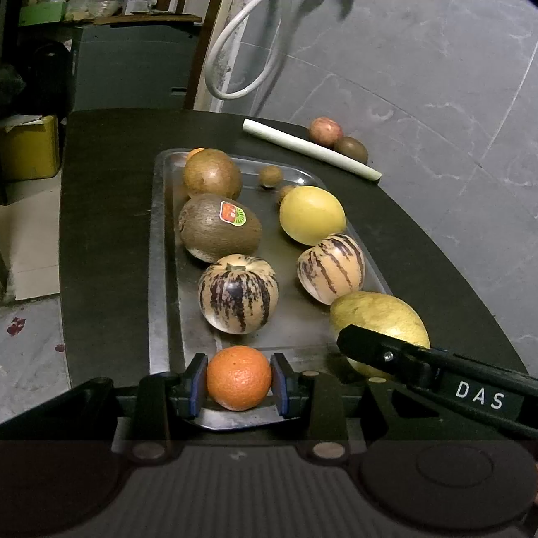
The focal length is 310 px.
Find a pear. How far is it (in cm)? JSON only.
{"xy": [376, 313], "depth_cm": 17.2}
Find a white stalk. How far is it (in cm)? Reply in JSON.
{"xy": [311, 149], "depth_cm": 45.1}
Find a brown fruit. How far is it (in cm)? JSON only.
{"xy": [212, 174], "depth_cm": 25.1}
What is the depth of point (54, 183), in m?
1.386
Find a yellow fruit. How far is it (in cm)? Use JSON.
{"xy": [313, 214], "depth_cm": 25.6}
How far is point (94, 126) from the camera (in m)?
0.364
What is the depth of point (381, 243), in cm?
34.7
